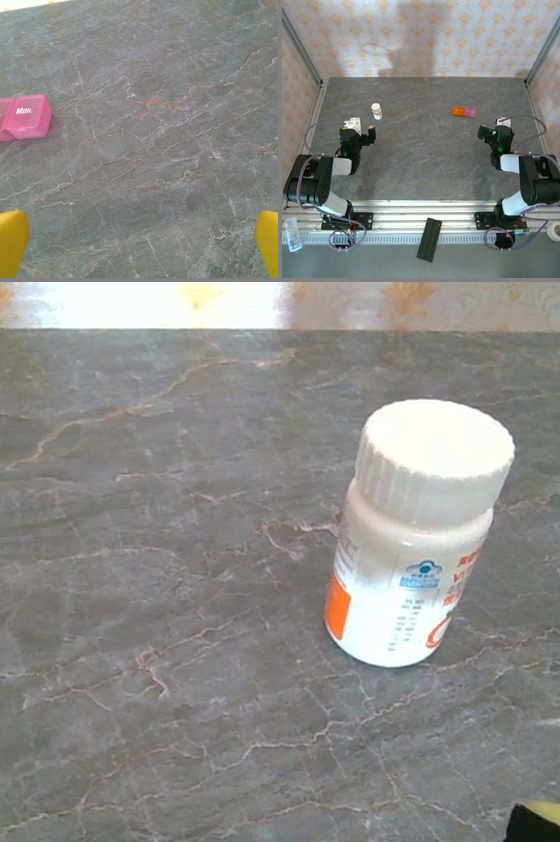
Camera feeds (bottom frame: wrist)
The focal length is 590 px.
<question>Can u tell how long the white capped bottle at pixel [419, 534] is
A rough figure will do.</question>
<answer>9 centimetres</answer>
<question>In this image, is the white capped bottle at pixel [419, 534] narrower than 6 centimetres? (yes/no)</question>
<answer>yes</answer>
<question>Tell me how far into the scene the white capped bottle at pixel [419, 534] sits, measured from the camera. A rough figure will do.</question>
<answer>17 centimetres</answer>
